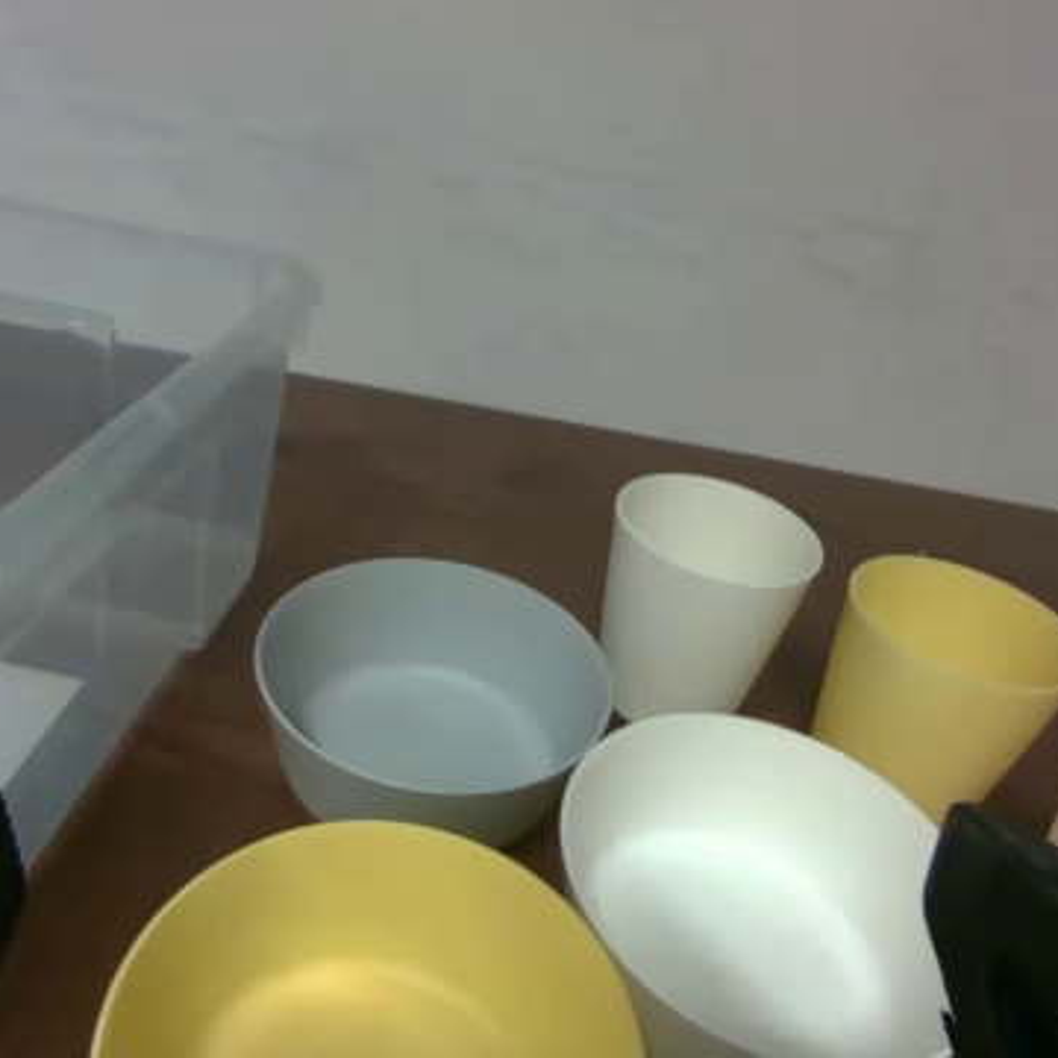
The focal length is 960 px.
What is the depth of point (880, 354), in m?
0.576
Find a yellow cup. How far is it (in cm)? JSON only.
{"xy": [909, 665], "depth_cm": 29.9}
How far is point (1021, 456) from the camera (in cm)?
59.9
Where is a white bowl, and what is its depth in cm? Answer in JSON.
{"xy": [745, 841], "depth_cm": 31.9}
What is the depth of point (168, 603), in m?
0.327
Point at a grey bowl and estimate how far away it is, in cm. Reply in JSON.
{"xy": [430, 671], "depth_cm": 38.0}
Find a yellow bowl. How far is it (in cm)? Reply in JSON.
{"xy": [365, 941], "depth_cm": 26.2}
